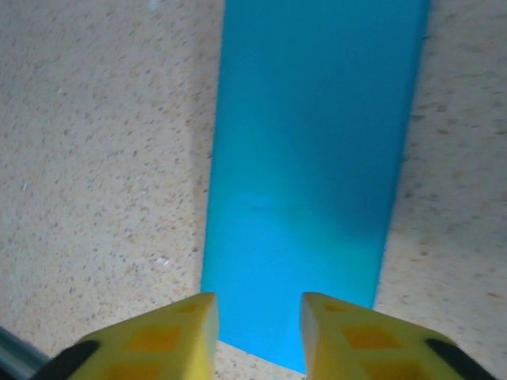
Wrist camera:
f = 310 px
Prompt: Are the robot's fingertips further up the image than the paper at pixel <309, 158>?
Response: no

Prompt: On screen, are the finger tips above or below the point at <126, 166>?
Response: below

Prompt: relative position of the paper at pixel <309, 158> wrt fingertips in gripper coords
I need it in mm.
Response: 26 to the right, 18 up, 81 forward

